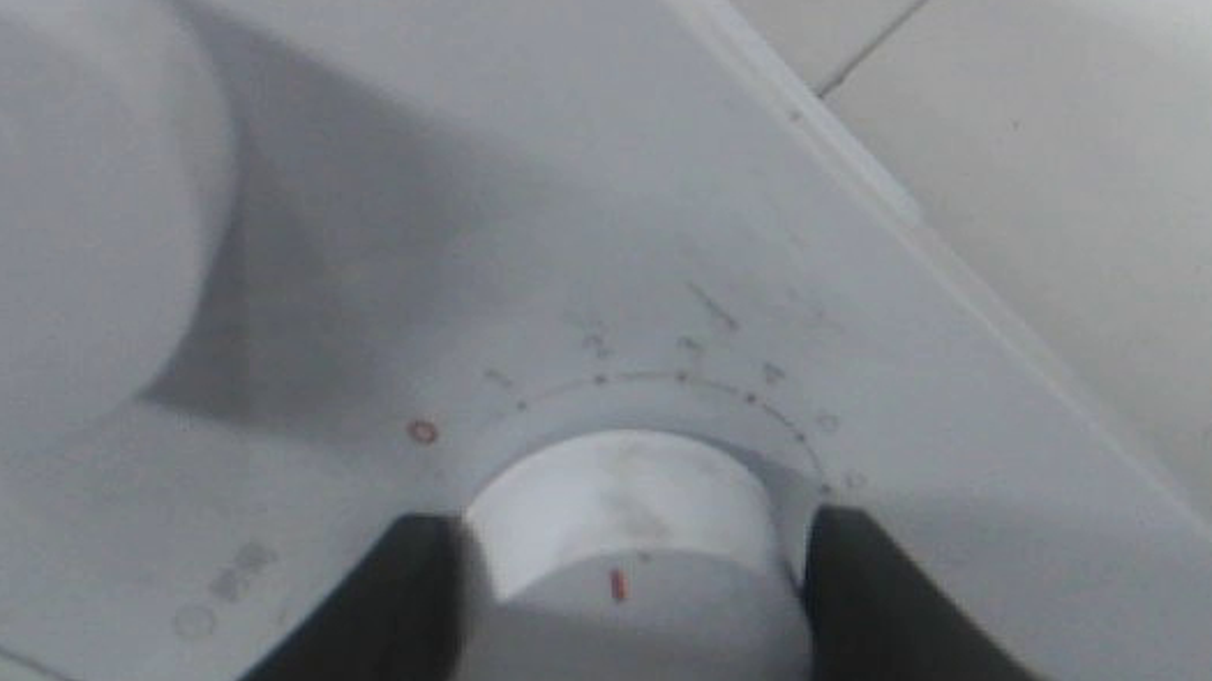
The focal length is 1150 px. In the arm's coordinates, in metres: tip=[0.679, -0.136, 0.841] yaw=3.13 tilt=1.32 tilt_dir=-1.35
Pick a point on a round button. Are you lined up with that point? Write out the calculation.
Round button: pixel (56, 132)
Spot straight below the gripper: (620, 594)
Offset right in the picture: about 0.011 m, ignoring height (the point only appears left of the landing spot because of the viewpoint)
Offset up in the picture: about -0.005 m, ignoring height (the point only appears above the landing spot because of the viewpoint)
Picture right, in the arm's axes = (cos(yaw), sin(yaw)) = (cos(3.13), sin(3.13)) = (-1.000, 0.012)
Picture up, in the arm's axes = (-sin(yaw), cos(yaw)) = (-0.012, -1.000)
Move = offset right * picture right + offset up * picture up = 0.011 * (-1.000, 0.012) + (-0.005) * (-0.012, -1.000) = (-0.011, 0.005) m
New position = tip + move = (0.679, -0.136) + (-0.011, 0.005) = (0.668, -0.131) m
Distance to move = sqrt((-0.011)^2 + 0.005^2) = 0.012 m
Lined up (within 0.02 m)? 0.012 < 0.02, so yes
